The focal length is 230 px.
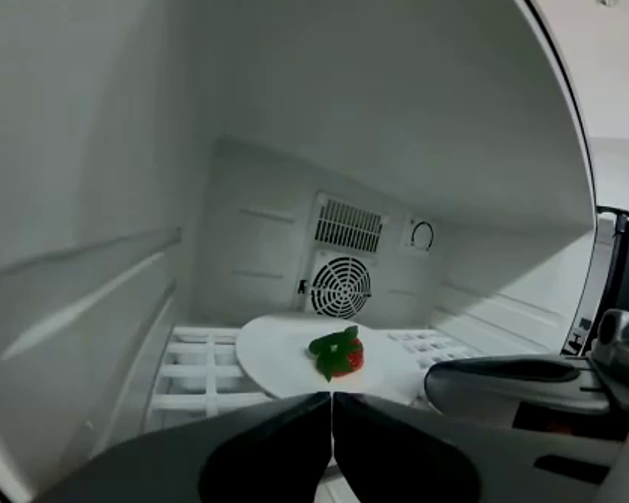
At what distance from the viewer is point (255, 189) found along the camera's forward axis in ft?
0.700

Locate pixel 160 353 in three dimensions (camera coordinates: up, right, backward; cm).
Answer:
(-6.3, -10.3, -12.5)

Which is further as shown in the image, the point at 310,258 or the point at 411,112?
the point at 310,258

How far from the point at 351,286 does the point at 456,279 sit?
17.0 centimetres

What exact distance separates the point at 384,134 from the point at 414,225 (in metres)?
0.182

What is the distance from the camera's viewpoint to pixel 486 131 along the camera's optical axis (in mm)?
106

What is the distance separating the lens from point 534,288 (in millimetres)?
195

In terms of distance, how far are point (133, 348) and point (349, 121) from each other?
0.565 feet

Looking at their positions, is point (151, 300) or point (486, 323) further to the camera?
point (486, 323)

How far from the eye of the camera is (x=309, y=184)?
23.3 cm

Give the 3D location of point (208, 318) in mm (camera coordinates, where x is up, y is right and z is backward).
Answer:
(-65, -108, -212)

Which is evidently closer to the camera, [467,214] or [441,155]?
[441,155]

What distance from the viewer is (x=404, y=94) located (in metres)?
0.102

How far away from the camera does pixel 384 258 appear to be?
0.287 meters

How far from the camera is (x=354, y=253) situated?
0.267 meters

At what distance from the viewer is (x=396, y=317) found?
312 millimetres

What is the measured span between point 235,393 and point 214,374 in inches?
0.81
